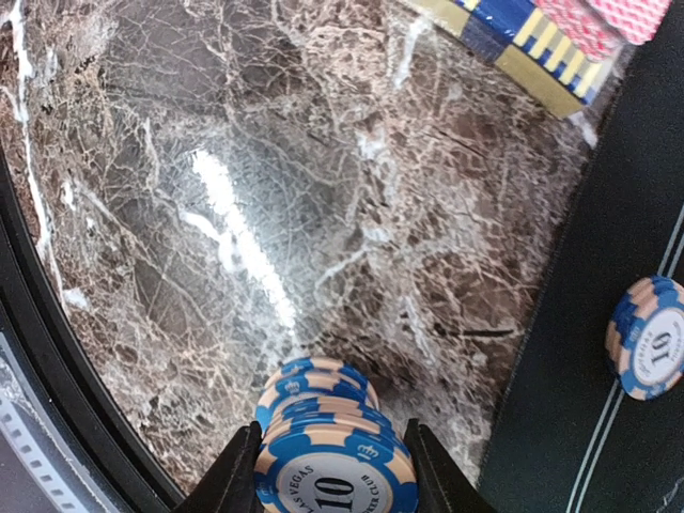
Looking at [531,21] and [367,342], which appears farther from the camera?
[367,342]

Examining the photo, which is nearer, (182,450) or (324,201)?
(324,201)

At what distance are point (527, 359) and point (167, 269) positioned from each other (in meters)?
0.122

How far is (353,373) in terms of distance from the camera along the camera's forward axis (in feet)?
0.353

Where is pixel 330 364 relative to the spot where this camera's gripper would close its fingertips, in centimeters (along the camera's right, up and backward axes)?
(-0.1, 1.9, -1.6)

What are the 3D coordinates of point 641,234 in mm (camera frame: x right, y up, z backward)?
(102, 7, -91)

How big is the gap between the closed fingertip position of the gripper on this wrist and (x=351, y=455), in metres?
0.025

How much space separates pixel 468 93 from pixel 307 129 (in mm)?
49

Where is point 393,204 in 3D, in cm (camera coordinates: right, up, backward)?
(1.8, 1.5, -10.3)

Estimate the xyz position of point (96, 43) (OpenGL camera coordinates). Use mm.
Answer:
(-92, 83, -105)

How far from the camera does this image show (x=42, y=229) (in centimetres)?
12.0

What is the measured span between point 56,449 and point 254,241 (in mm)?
167

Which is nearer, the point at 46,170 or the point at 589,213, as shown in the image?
the point at 589,213

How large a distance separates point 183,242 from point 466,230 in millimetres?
88

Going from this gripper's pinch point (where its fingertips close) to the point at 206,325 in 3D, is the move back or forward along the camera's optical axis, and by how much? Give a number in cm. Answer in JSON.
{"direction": "forward", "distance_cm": 2.3}

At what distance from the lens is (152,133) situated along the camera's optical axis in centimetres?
10.8

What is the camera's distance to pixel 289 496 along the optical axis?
7.5cm

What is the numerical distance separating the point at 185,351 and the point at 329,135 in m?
0.087

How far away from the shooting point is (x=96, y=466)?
5.50 inches

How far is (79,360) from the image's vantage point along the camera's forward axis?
0.128 meters

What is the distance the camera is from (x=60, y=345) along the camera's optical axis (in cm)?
12.8

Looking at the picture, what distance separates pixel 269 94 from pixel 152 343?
0.312 ft

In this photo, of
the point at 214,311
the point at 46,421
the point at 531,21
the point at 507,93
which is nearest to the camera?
the point at 531,21

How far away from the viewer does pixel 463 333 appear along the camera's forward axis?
0.106 metres

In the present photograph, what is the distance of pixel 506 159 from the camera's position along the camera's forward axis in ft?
0.316

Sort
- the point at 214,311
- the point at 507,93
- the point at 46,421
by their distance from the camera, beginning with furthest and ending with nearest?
the point at 46,421 > the point at 214,311 > the point at 507,93

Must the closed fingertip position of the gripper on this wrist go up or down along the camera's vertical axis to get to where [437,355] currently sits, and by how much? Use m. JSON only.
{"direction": "up", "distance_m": 0.021}
